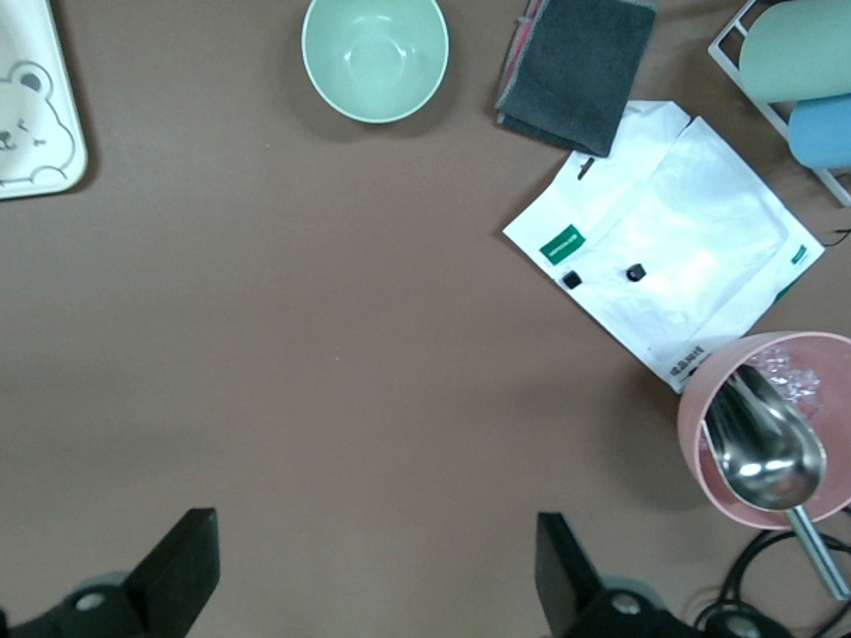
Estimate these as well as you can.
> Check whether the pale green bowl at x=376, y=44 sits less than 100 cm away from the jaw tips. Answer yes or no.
yes
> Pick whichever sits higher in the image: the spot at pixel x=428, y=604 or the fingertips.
the fingertips
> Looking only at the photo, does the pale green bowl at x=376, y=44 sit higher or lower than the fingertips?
higher
